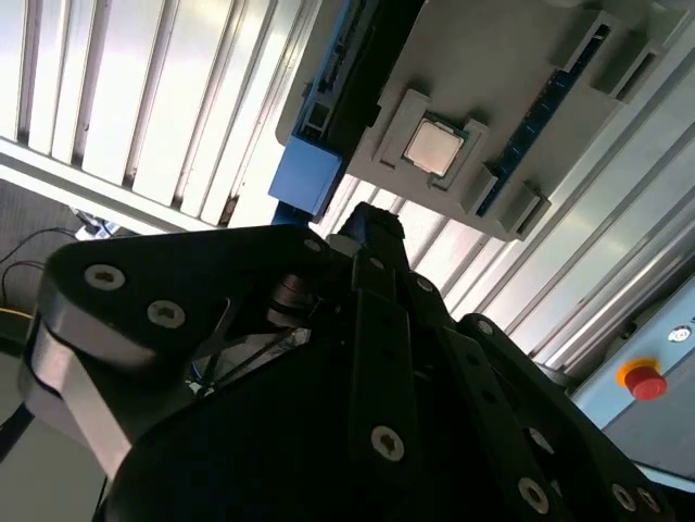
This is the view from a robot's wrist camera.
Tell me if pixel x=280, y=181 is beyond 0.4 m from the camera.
no

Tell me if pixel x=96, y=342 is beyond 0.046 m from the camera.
yes

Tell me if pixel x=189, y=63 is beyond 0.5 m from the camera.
no

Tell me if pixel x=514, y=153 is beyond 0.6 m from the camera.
no

